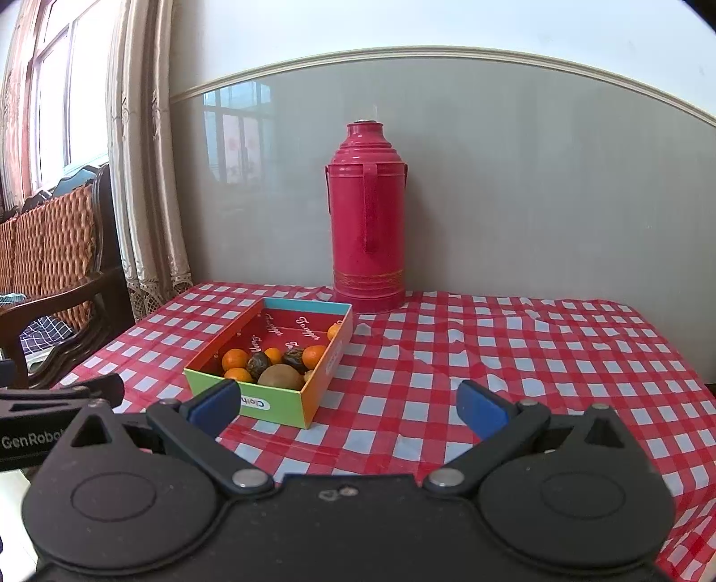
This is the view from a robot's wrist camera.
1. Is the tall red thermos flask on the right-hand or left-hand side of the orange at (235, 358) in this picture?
right
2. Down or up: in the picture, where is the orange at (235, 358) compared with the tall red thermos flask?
down
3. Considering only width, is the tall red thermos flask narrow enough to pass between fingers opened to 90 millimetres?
No.
